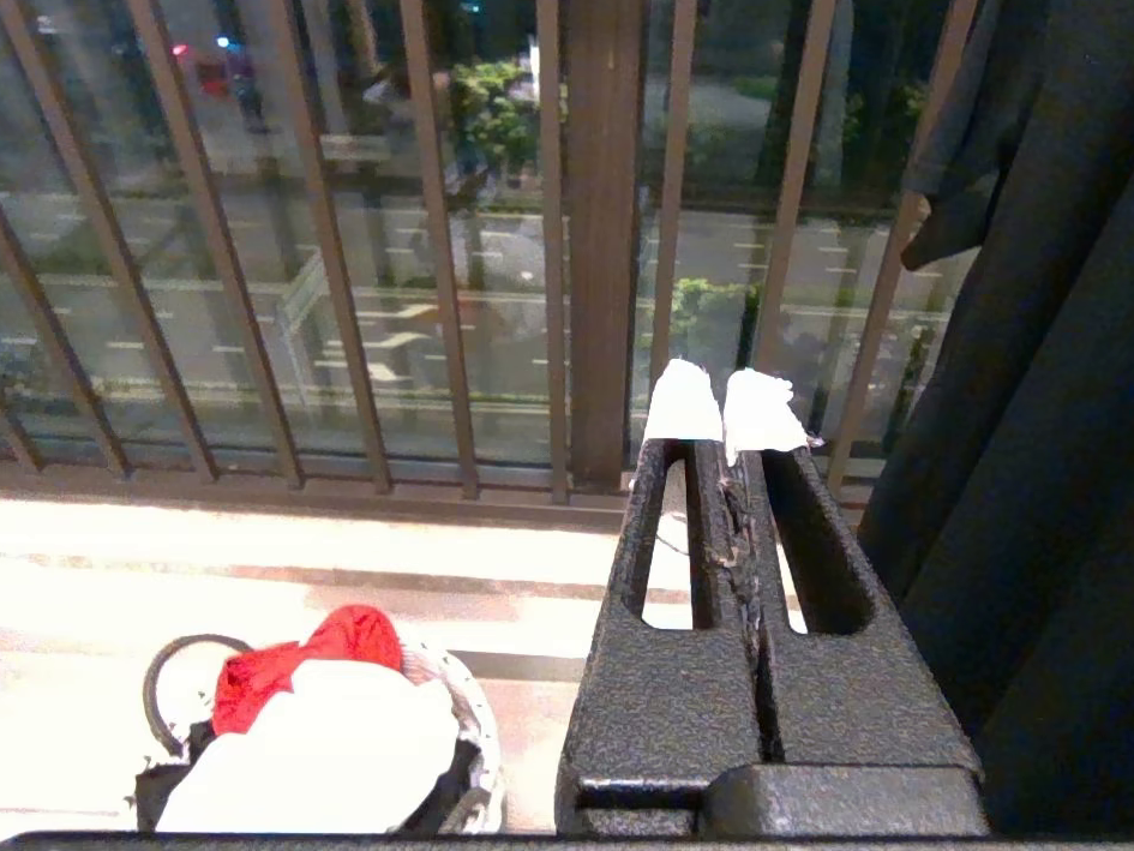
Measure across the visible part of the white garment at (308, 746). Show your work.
True size ≈ 24.0 cm
Opposite edges: (209, 746), (453, 746)
Size in the image = 453 - 209 = 244 px
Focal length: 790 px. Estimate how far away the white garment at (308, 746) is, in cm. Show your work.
Distance from the camera = focal length · true size / size in the image = 790 · 24.0 / 244 = 77.7 cm
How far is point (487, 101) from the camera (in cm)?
78.6
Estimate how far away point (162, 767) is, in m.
0.818
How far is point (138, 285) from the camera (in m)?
0.924
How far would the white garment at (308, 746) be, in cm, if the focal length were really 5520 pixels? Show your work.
Distance from the camera = focal length · true size / size in the image = 5520 · 24.0 / 244 = 543.0 cm
